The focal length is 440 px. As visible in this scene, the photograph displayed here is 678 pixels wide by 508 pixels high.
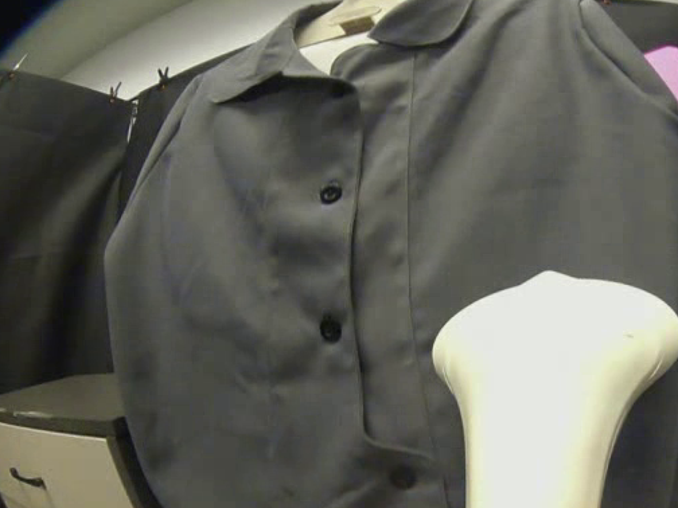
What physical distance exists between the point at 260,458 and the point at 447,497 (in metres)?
0.13

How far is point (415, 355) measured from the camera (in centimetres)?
23.9

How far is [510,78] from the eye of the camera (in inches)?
10.35

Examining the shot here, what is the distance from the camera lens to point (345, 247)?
27.0 cm

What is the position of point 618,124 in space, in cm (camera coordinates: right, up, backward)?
(14.4, 9.5, -20.7)

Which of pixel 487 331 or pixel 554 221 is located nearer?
pixel 487 331

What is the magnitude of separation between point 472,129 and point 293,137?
128 millimetres

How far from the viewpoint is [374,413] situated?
0.24m

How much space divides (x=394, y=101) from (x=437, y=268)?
5.61 inches

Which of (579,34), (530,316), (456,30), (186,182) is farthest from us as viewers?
(186,182)

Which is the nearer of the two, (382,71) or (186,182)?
(382,71)

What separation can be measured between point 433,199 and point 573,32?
17.8cm

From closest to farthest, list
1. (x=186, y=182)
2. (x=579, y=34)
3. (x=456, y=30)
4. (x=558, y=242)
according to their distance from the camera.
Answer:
(x=558, y=242) < (x=579, y=34) < (x=456, y=30) < (x=186, y=182)

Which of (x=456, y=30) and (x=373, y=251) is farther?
(x=456, y=30)

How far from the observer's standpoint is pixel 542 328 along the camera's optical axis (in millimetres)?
125

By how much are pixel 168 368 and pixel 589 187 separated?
0.32m

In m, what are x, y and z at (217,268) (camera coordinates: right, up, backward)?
(-0.091, -0.007, -0.319)

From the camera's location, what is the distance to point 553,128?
23.6cm

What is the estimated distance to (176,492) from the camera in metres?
0.29

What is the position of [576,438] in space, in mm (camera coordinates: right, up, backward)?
(62, -57, -95)

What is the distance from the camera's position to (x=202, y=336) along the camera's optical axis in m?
0.31

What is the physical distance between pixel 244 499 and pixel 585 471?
0.26 m

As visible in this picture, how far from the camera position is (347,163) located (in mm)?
292
